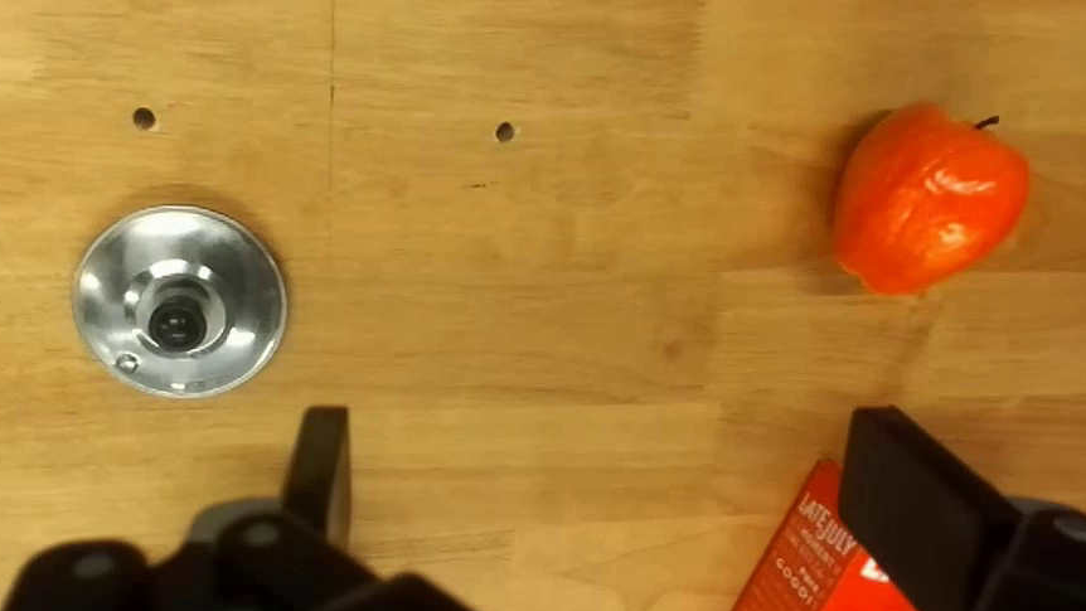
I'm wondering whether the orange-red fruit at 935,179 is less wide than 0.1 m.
yes
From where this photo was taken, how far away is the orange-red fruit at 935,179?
Depth: 40.0 cm.
